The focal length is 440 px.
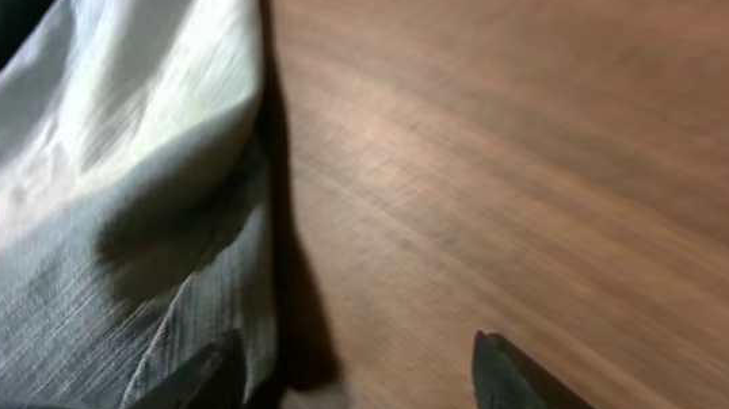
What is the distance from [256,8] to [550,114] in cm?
15.1

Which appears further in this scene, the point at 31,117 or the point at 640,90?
the point at 31,117

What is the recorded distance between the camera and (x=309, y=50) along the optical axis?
7.60 inches

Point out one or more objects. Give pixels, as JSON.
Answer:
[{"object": "denim", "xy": [103, 192]}]

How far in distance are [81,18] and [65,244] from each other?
14.8 cm

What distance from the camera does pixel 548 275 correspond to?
129 mm

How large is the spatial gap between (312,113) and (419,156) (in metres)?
0.053

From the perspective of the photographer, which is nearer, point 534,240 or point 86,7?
point 534,240

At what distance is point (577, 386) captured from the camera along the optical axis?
0.119 m

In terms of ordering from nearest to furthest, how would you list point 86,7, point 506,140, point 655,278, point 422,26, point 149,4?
1. point 655,278
2. point 506,140
3. point 422,26
4. point 149,4
5. point 86,7

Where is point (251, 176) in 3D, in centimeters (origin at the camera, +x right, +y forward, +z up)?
(-4.7, 18.4, 1.2)

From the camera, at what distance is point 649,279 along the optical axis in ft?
0.387

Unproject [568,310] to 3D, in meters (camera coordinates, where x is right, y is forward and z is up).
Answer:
(0.058, 0.125, -0.030)

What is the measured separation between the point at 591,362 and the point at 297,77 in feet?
0.500

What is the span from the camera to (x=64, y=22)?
0.872ft

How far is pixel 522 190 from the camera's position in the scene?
0.139 meters

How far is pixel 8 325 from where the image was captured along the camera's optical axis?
0.648 feet

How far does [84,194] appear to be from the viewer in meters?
0.214
